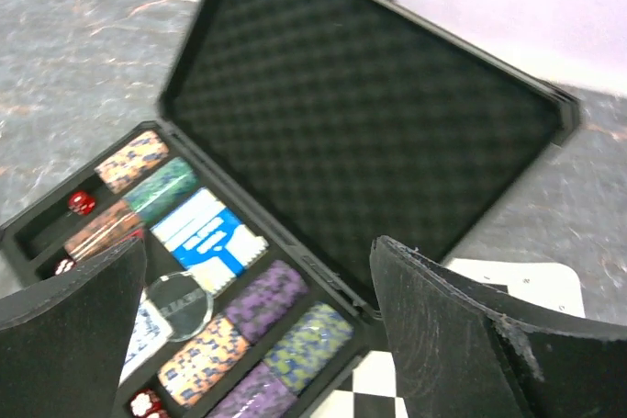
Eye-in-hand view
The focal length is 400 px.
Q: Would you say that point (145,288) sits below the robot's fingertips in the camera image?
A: Yes.
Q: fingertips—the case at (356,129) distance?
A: Approximately 21.9 cm.
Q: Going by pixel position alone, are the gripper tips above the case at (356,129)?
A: No.
